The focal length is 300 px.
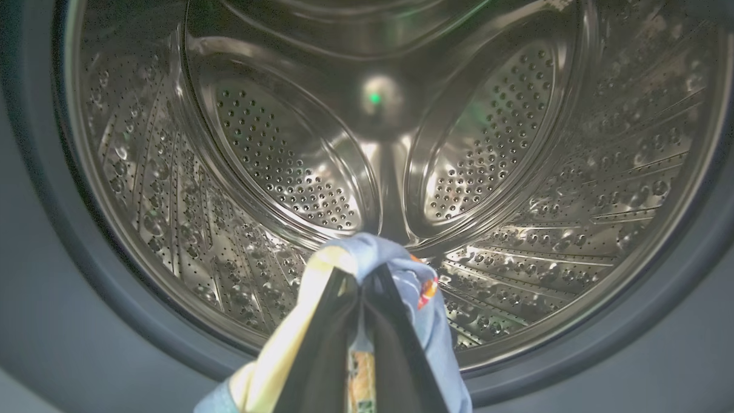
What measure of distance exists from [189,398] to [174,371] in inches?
0.66

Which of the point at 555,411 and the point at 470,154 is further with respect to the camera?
the point at 470,154

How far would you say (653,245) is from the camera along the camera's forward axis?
6.67 inches

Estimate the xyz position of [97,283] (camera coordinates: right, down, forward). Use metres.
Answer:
(-0.130, 0.037, 0.138)

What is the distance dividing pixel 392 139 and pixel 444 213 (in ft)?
0.531

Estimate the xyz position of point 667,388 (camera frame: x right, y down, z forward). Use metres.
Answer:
(0.147, 0.089, 0.135)

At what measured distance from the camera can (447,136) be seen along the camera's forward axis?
1.338 feet

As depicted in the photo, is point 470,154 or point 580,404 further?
point 470,154

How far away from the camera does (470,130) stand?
1.337 ft

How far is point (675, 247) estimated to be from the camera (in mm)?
157

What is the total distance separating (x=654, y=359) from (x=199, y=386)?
246 mm

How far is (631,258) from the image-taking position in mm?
183

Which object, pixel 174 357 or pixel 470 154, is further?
pixel 470 154

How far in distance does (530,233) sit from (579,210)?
69mm

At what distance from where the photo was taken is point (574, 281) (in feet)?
1.031

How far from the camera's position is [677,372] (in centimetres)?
13.4

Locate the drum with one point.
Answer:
(271, 148)

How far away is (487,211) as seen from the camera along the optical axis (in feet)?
1.535
